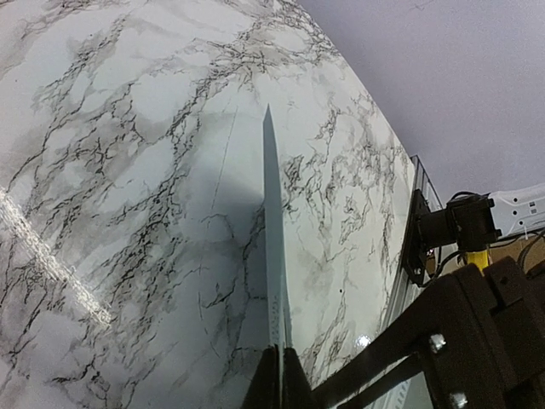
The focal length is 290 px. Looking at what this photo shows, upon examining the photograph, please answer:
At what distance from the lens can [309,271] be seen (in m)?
0.259

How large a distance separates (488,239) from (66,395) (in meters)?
0.496

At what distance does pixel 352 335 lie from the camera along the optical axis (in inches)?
10.90

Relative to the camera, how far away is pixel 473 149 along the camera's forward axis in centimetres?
52.2

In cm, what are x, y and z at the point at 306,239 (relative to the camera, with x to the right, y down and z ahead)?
(2.6, 2.7, 26.8)

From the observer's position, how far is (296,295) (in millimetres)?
240

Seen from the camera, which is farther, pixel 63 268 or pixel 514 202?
pixel 514 202

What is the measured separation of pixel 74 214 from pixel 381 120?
1.647ft

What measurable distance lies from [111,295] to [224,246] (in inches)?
3.50

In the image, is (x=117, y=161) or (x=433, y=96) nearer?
(x=117, y=161)

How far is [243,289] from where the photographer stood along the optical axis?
0.680ft

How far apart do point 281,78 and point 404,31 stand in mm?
314

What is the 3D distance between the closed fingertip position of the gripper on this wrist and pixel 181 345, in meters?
0.100

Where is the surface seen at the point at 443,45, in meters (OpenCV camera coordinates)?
(0.310, -0.308, 0.418)

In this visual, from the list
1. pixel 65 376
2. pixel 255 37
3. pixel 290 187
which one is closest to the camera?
pixel 65 376

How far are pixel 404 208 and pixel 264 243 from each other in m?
0.312

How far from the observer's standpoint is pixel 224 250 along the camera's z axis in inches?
8.12

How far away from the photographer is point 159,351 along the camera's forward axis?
0.153 meters

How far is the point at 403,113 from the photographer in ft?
1.787

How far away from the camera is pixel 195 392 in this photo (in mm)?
158

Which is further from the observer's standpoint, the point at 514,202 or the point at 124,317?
the point at 514,202

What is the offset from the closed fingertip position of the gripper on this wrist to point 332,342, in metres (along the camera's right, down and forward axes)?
(0.051, 0.073, 0.161)

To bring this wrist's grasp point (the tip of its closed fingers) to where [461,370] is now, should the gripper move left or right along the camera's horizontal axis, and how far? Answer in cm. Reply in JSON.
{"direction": "right", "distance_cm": 5.4}

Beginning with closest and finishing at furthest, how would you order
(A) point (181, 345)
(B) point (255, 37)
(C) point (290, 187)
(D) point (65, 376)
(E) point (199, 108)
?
(D) point (65, 376) → (A) point (181, 345) → (E) point (199, 108) → (C) point (290, 187) → (B) point (255, 37)

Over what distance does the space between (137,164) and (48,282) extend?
9.6cm

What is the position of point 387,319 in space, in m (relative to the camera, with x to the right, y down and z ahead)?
(0.139, 0.139, 0.329)

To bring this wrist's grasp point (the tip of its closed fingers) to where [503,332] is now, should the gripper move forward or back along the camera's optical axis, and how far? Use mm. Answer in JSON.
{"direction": "back", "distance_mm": 23}
